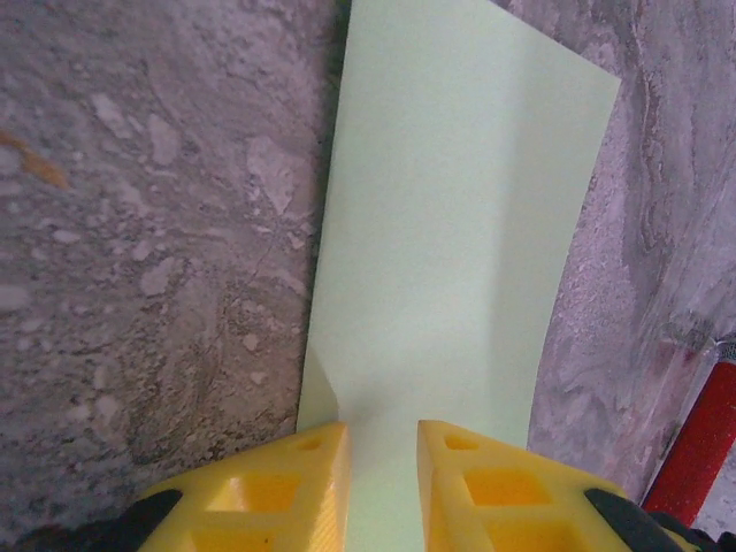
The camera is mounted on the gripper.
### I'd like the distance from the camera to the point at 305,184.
0.069m

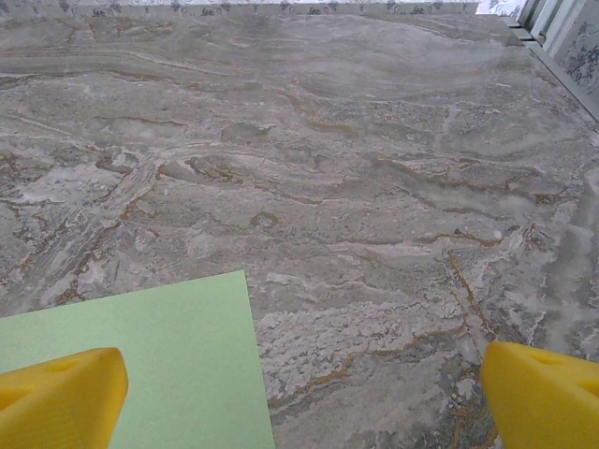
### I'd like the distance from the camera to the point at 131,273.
0.175m

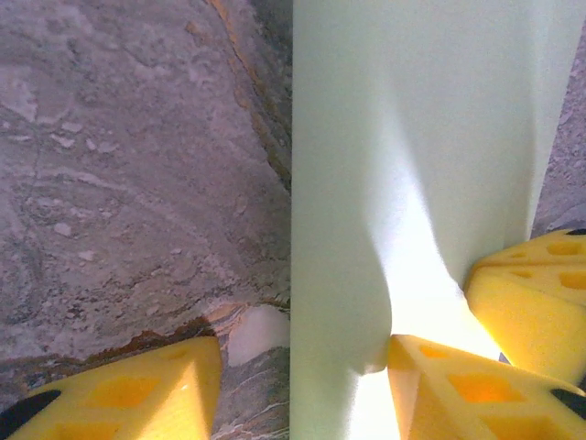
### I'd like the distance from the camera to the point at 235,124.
0.075m

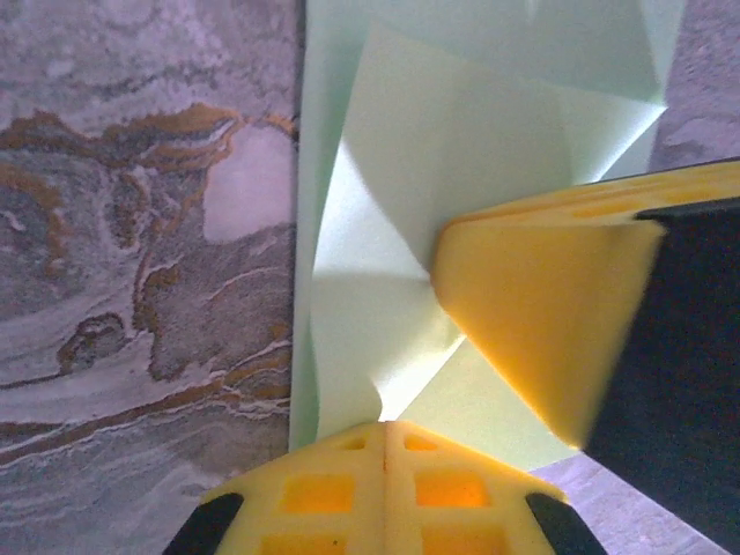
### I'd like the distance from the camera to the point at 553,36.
0.092m

